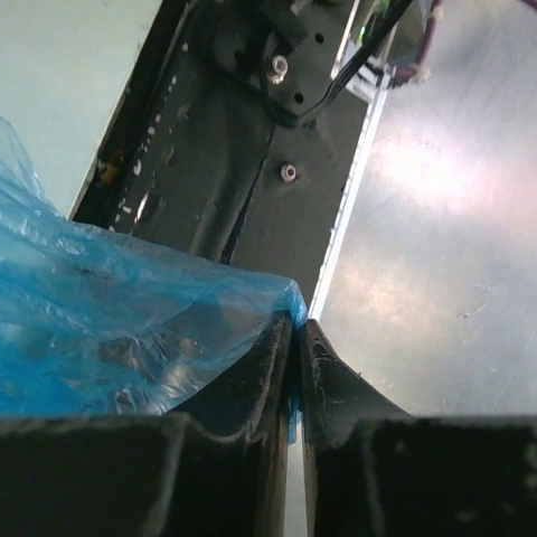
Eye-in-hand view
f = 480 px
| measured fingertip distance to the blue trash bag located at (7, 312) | 123 millimeters |
